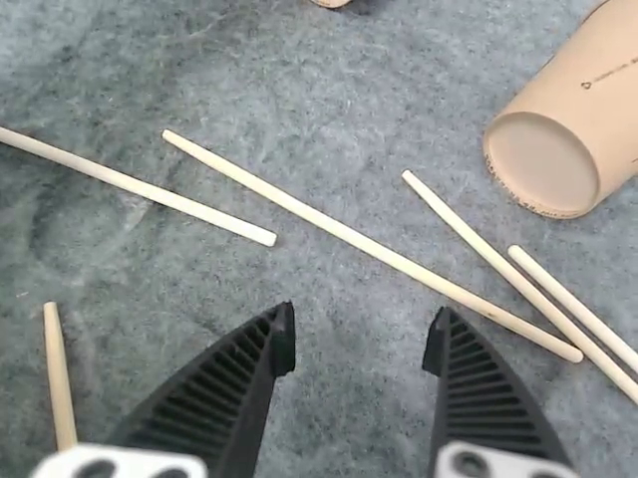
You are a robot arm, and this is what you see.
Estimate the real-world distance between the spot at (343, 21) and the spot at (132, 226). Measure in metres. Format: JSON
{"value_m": 0.154}
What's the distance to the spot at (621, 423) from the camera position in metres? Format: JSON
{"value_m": 0.164}
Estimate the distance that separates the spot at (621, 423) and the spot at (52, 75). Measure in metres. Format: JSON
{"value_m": 0.282}
